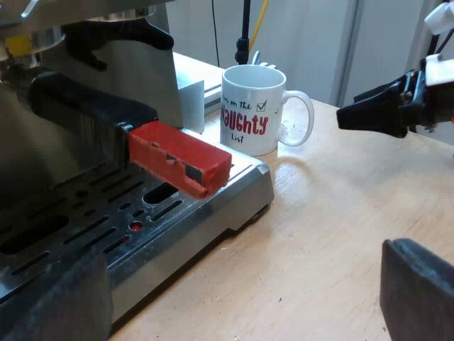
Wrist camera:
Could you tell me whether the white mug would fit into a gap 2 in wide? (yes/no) No.
